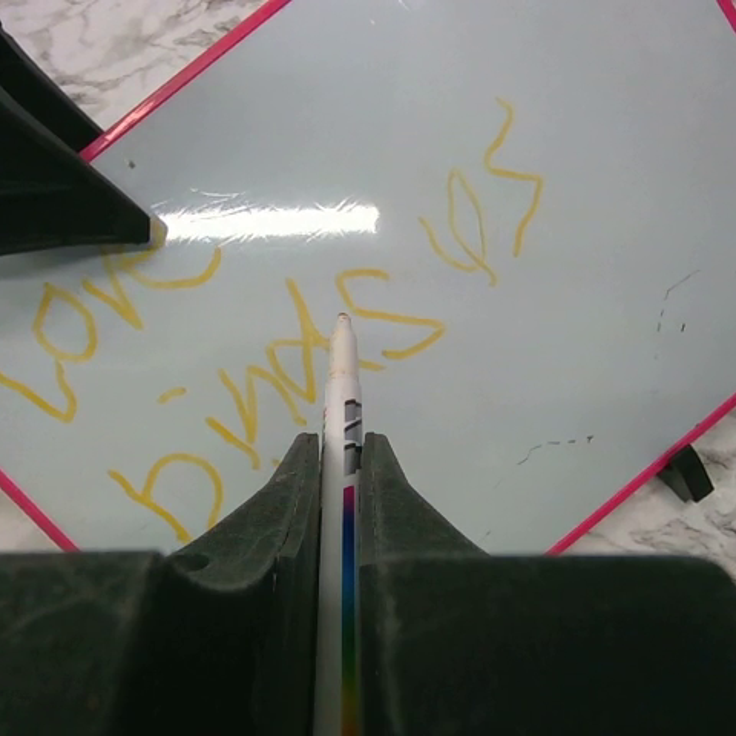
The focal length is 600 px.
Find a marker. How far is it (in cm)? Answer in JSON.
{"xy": [335, 686], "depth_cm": 9.4}
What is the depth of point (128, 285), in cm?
28.3
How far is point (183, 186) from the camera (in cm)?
27.7
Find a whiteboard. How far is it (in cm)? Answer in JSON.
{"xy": [574, 226], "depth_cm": 30.4}
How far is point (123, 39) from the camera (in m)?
0.575
